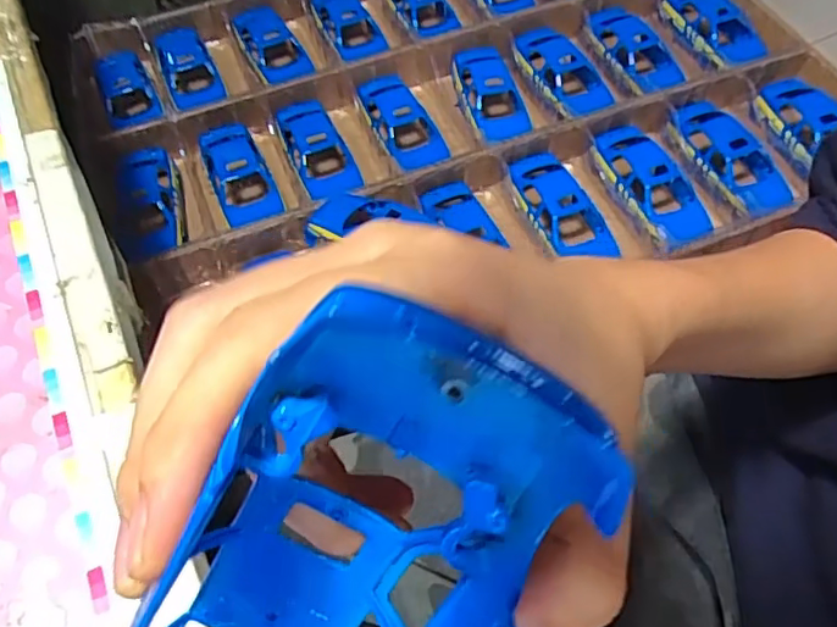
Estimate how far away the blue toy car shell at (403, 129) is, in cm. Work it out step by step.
Edges: (372, 80), (429, 166)
Physical size: about 9.3 cm
Apparent size = sqrt((429 - 372)^2 + (166 - 80)^2) = 103 px
Focal length: about 690 px
Distance = focal length * physical size / apparent size = 690 * 9.3 / 103 = 62.3 cm
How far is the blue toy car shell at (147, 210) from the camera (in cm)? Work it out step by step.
Edges: (144, 148), (152, 256)
Physical size: about 9.1 cm
Apparent size = sqrt((152 - 144)^2 + (256 - 148)^2) = 108 px
Distance = focal length * physical size / apparent size = 690 * 9.1 / 108 = 58.1 cm
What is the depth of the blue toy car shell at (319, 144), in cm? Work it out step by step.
Edges: (294, 104), (339, 194)
Physical size: about 8.8 cm
Apparent size = sqrt((339 - 294)^2 + (194 - 104)^2) = 101 px
Distance = focal length * physical size / apparent size = 690 * 8.8 / 101 = 60.1 cm
